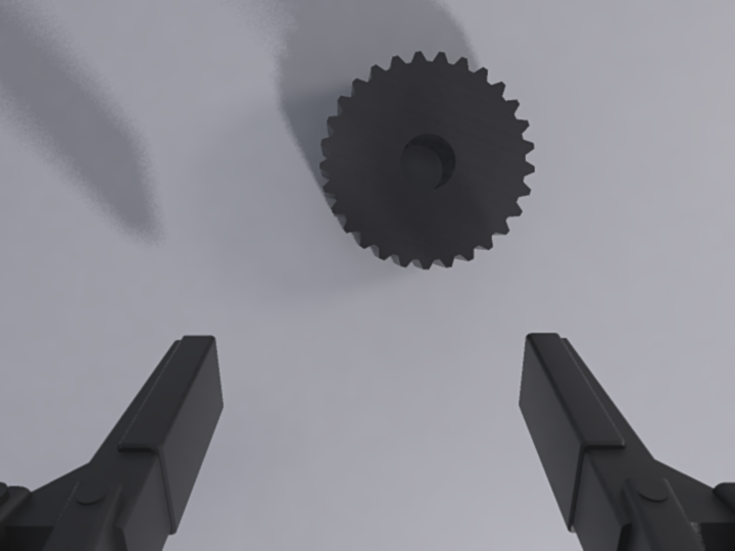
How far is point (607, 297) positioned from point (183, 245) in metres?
0.127

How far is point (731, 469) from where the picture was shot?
189 millimetres

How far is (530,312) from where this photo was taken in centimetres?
18.2

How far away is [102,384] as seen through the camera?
17.8 centimetres

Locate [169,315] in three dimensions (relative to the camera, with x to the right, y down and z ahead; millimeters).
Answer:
(-58, 12, 178)

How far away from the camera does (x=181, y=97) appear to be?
174 mm

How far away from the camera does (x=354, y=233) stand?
0.179m

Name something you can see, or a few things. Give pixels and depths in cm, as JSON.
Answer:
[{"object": "gear", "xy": [444, 127], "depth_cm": 15.7}]

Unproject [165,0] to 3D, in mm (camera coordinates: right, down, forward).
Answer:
(-57, -78, 172)

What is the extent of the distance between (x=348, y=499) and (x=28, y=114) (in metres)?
0.146

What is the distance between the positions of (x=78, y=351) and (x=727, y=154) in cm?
20.1

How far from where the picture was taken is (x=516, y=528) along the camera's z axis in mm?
187

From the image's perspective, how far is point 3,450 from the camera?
0.585 ft

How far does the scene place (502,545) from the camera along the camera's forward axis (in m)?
0.187

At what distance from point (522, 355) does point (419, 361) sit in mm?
31
